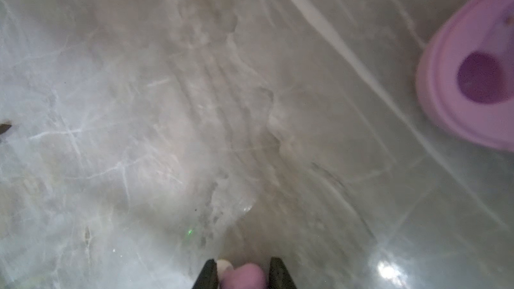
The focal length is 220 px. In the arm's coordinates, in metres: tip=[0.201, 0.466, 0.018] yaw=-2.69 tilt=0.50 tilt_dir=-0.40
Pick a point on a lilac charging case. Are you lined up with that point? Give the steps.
Lilac charging case: pixel (483, 67)
Going straight down, the gripper lands at: (237, 272)
Offset right in the picture ≈ 0.075 m
Offset up in the picture ≈ 0.075 m
Picture right, in the arm's axes = (cos(yaw), sin(yaw)) = (cos(-2.69), sin(-2.69)) = (-0.900, -0.436)
Picture up, in the arm's axes = (-sin(yaw), cos(yaw)) = (0.436, -0.900)
Move = offset right · picture right + offset up · picture up = 0.075 · (-0.900, -0.436) + 0.075 · (0.436, -0.900) = (-0.035, -0.100) m
Goal = tip + move = (0.201, 0.466) + (-0.035, -0.100) = (0.166, 0.366) m
Length of the move = √((-0.035)² + (-0.100)²) = 0.106 m
Lined up (within 0.02 m)? 0.106 ≥ 0.02, so no
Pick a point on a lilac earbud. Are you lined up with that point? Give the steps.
Lilac earbud: pixel (244, 281)
Going straight down, the gripper lands at: (237, 272)
Offset right in the picture ≈ 0.004 m
Offset up in the picture ≈ 0.000 m
Picture right, in the arm's axes = (cos(yaw), sin(yaw)) = (cos(-2.69), sin(-2.69)) = (-0.900, -0.436)
Picture up, in the arm's axes = (-sin(yaw), cos(yaw)) = (0.436, -0.900)
Move = offset right · picture right + offset up · picture up = 0.004 · (-0.900, -0.436) + 0.000 · (0.436, -0.900) = (-0.004, -0.002) m
Goal = tip + move = (0.201, 0.466) + (-0.004, -0.002) = (0.197, 0.464) m
Length of the move = √((-0.004)² + (-0.002)²) = 0.004 m
Lined up (within 0.02 m)? 0.004 < 0.02, so yes
